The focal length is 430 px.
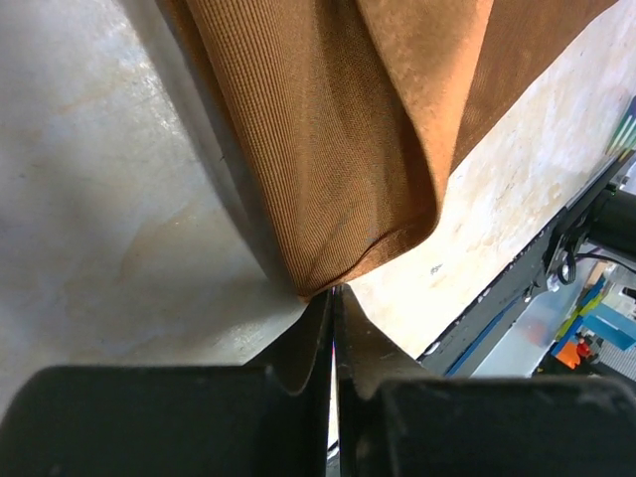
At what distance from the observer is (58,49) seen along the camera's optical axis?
6.4 centimetres

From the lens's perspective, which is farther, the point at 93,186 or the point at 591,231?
the point at 591,231

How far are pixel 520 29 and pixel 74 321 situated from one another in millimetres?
172

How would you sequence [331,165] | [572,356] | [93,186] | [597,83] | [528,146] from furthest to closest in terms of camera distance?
[572,356] > [597,83] > [528,146] > [331,165] > [93,186]

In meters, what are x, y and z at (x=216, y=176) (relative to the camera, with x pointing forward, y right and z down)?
(0.095, -0.022, -0.014)

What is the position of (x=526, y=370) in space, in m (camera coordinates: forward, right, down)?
(0.766, 0.379, 0.240)

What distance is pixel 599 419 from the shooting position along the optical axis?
0.099 feet

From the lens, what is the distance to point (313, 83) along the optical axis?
0.097 meters

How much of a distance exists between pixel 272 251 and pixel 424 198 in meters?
0.050

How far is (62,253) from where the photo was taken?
79 millimetres

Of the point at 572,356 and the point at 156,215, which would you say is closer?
the point at 156,215

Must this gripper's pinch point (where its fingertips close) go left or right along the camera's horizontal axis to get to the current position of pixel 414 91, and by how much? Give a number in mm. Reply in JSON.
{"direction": "right", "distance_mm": 19}

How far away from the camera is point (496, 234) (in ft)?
0.880

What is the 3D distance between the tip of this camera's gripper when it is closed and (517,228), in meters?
0.204

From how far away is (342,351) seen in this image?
8.8cm

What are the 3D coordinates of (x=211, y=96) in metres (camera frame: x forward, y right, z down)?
(0.086, -0.021, -0.028)

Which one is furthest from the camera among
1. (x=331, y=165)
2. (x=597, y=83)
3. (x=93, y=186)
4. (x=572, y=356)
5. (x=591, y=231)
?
(x=572, y=356)

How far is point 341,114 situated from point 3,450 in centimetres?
9.3

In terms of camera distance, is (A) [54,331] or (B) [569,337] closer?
(A) [54,331]

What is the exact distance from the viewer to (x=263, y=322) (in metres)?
0.134

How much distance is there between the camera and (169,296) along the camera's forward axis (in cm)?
10.2

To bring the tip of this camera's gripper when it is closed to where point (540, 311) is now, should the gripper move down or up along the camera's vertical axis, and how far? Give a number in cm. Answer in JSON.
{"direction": "down", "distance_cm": 7.7}

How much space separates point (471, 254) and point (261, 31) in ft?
0.676

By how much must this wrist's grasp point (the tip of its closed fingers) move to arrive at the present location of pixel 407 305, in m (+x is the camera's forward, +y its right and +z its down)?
(0.067, 0.040, 0.015)

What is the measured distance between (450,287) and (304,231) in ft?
0.536

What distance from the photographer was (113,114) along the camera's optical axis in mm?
74
